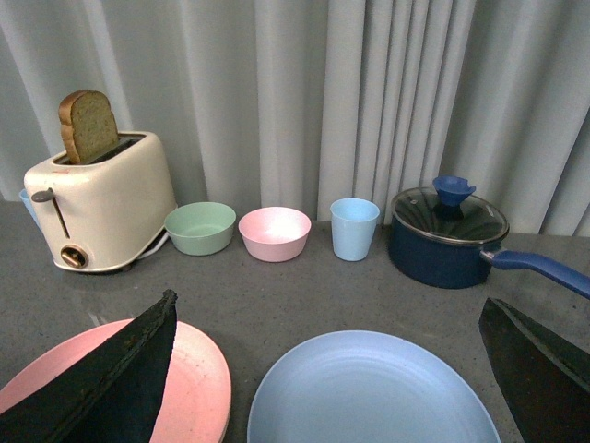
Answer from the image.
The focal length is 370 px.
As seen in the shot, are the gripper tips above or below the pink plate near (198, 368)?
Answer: above
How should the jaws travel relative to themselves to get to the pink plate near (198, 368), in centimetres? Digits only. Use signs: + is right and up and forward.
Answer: [-11.1, -25.5, 18.3]
